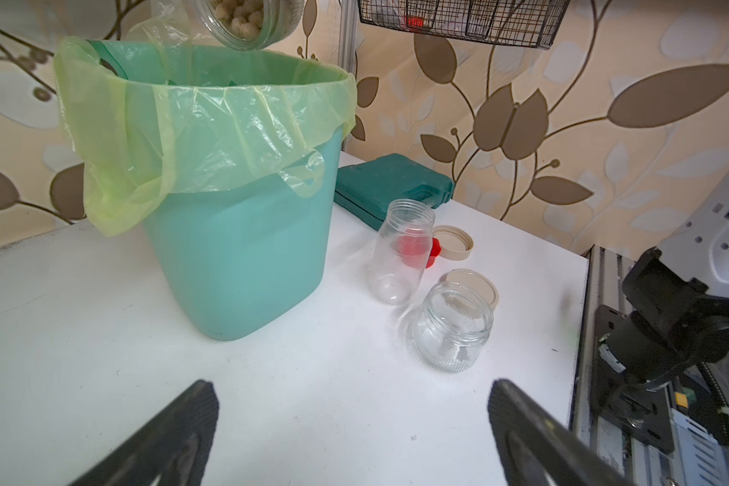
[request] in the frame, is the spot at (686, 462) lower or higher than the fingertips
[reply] lower
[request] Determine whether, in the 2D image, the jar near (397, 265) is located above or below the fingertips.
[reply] above
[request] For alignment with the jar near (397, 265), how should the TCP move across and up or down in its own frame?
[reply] 5.8 cm to the right, 11.0 cm down
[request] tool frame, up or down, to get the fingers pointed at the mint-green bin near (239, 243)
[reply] down
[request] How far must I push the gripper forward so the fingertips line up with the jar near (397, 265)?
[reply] roughly 24.8 cm
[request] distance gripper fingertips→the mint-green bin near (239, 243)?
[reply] roughly 19.0 cm
